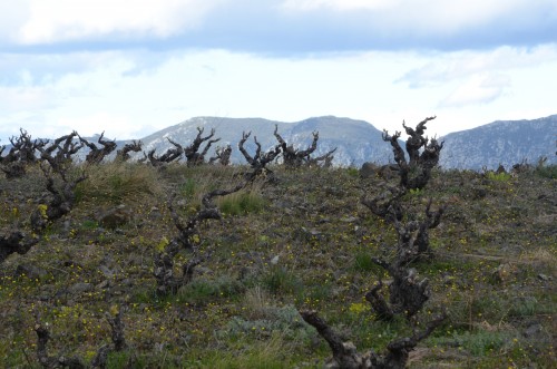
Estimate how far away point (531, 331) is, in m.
13.61
